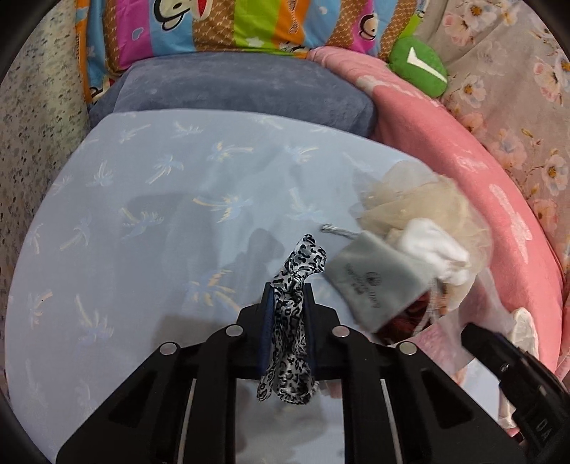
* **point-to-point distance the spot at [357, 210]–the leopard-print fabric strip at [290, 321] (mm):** 177
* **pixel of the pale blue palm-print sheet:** [143, 221]
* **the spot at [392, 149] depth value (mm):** 369
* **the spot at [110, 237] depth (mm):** 156
